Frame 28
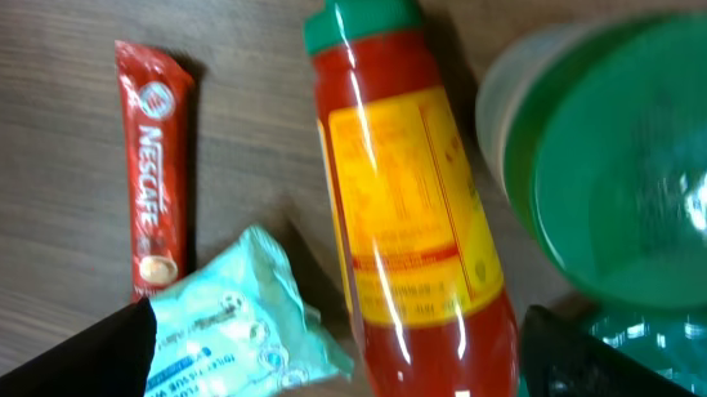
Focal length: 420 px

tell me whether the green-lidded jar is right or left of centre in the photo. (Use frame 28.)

Right.

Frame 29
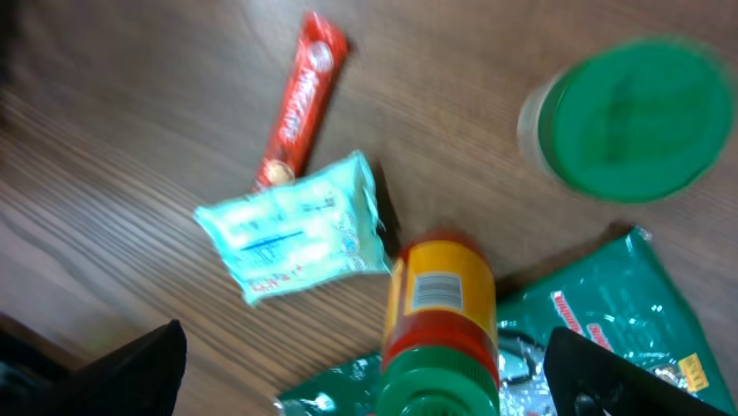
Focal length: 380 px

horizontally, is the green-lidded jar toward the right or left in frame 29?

Right.

